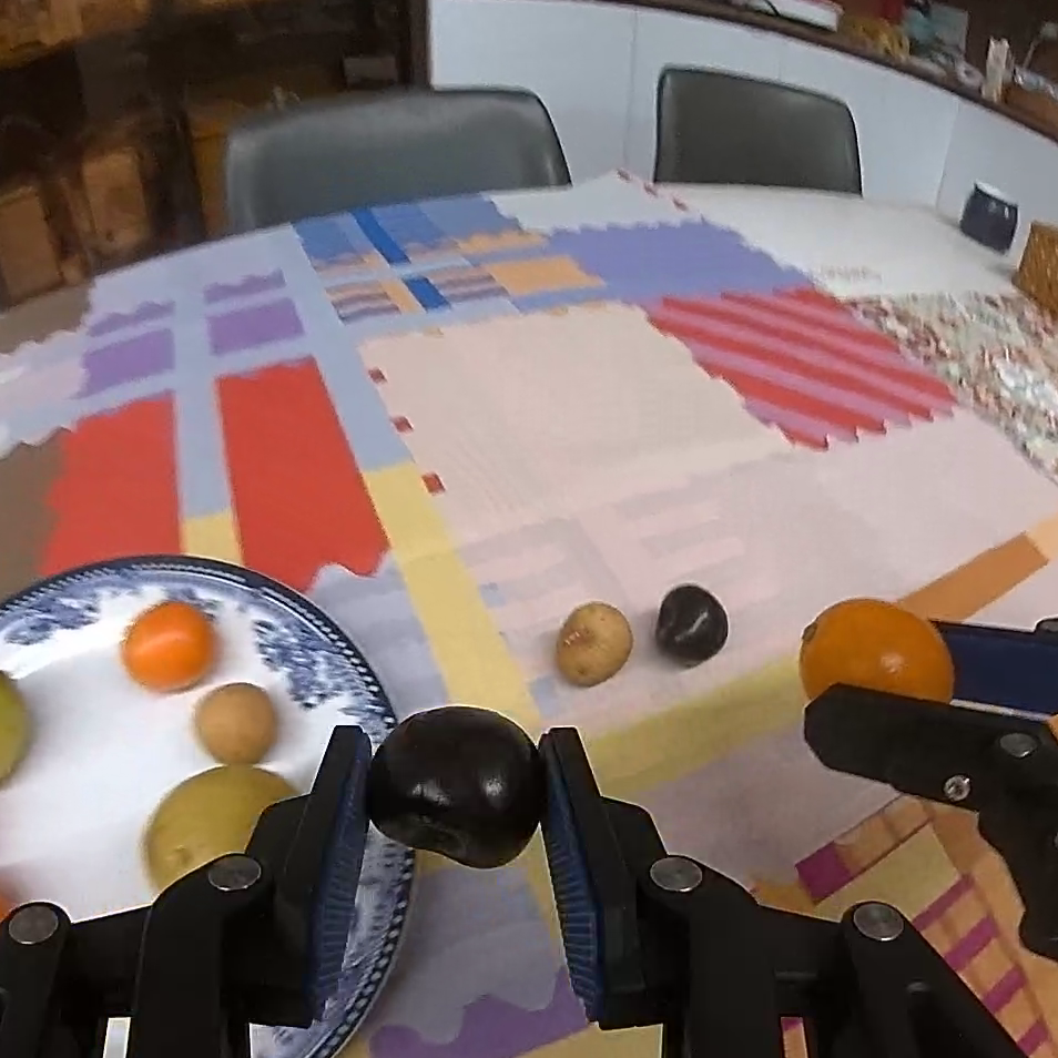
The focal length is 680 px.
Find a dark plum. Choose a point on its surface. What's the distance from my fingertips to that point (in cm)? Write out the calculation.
Where the fingertips would meet: pixel (452, 752), depth ≈ 13.1 cm
Dark plum: pixel (457, 789), depth ≈ 10.4 cm
Forward = object depth − fingertip depth = 10.4 − 13.1 = -2.7 cm
Right of the fingertips ≈ 0.1 cm
Down from the fingertips ≈ -0.1 cm
Distance = √(forward² + right² + down²) = √((-2.7)² + 0.1² + (-0.1)²) = 2.7 cm
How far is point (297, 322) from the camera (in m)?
0.42
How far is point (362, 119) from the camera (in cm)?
57.2
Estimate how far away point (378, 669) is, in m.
0.24
